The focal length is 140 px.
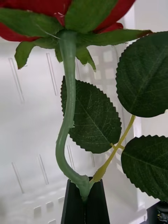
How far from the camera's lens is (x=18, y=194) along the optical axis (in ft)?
0.902

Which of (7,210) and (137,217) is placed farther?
(7,210)

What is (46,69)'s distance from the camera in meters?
0.240

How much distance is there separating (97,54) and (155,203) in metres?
0.480

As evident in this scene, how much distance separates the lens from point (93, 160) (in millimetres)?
314

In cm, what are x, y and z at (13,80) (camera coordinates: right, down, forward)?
(-11.5, -5.4, 22.8)

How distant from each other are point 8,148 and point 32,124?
61 mm

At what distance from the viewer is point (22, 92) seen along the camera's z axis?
0.237m

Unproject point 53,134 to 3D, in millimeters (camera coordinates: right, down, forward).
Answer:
(-57, 44, 271)

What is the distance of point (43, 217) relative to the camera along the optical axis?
262 mm

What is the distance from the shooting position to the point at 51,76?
0.806 ft

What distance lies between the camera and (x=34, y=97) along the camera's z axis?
9.66 inches

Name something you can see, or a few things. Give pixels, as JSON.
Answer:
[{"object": "clear plastic box", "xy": [32, 140]}]

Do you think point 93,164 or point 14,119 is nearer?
point 14,119

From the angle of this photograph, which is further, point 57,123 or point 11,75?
point 57,123

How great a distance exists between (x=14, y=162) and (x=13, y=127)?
70 millimetres

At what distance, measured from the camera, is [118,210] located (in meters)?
0.249
